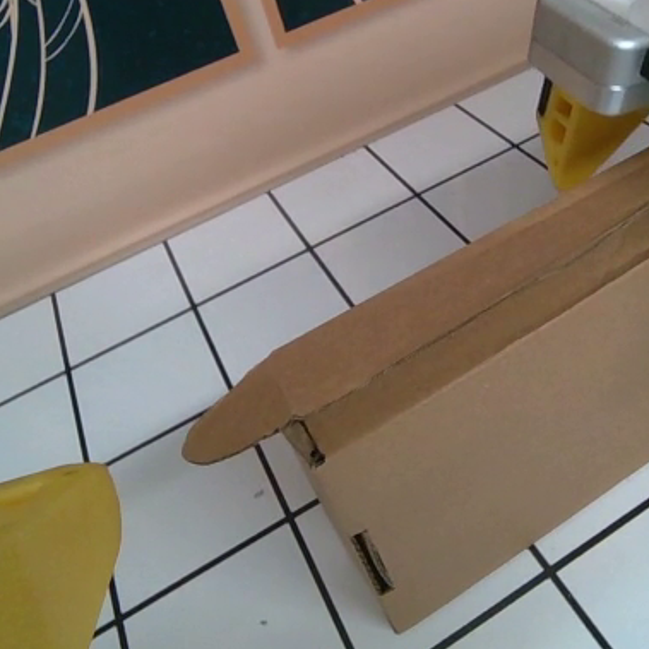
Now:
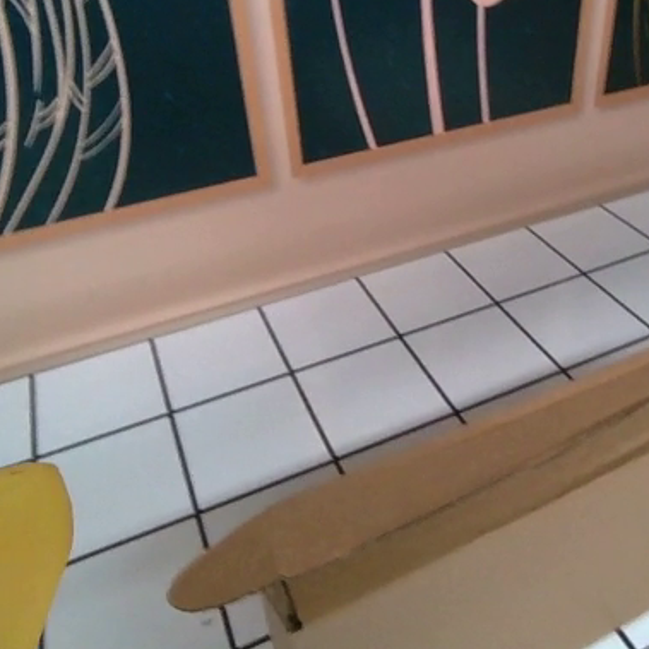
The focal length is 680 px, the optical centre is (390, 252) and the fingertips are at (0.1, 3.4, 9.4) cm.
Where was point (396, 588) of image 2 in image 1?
[422, 410]
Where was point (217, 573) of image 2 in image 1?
[229, 422]
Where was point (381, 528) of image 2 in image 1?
[398, 353]
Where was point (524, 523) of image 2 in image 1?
[558, 326]
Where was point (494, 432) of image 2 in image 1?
[513, 240]
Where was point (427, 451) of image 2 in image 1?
[439, 271]
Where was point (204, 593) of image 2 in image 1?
[219, 443]
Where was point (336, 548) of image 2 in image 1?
[351, 380]
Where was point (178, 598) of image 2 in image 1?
[195, 452]
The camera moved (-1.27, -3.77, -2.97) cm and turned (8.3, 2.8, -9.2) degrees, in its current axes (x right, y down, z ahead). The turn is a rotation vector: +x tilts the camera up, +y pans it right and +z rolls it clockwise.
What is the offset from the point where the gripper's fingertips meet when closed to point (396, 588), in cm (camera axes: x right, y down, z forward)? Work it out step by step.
Match in image 1: (422, 410)
Lens distortion: small
With the camera's turn undone = (422, 410) rotated by (-8.3, -2.8, 9.2) degrees = (355, 518)
Disparity in y = 518 − 588 = -70 px
Pixels from centre = 518 − 252 = 266 px
Depth = (focal length × move down − pixels from centre × move ahead) / disparity = (680 × (-3.77) − 266 × (-2.97)) / (-70) = (-2563.6 − (-790.02)) / (-70) = -1773.58 / (-70) = 25.3 cm
Right of the camera = (x − centre x) × depth / focal length = (396 − 390) × 25.3 / 680 = 0.2 cm
Down from the camera = (y − centre y) × depth / focal length = (588 − 252) × 25.3 / 680 = 12.5 cm
From the fingertips = (right, down, depth) − fingertips = (0.2, 12.5, 25.3) − (0.1, 3.4, 9.4) = (0.1, 9.1, 15.9) cm
Between the fingers? no
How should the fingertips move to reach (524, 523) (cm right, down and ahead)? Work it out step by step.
Match in image 1: (558, 326)
Lens distortion: small
With the camera's turn undone = (558, 326) rotated by (-8.3, -2.8, 9.2) degrees = (505, 450)
Disparity in y = 450 − 523 = -73 px
Pixels from centre = 450 − 252 = 198 px
Depth = (focal length × move down − pixels from centre × move ahead) / disparity = (680 × (-3.77) − 198 × (-2.97)) / (-73) = (-2563.6 − (-588.06)) / (-73) = -1975.54 / (-73) = 27.1 cm
Right of the camera = (x − centre x) × depth / focal length = (524 − 390) × 27.1 / 680 = 5.3 cm
Down from the camera = (y − centre y) × depth / focal length = (523 − 252) × 27.1 / 680 = 10.8 cm
From the fingertips = (right, down, depth) − fingertips = (5.3, 10.8, 27.1) − (0.1, 3.4, 9.4) = (5.2, 7.4, 17.7) cm
Between the fingers? no
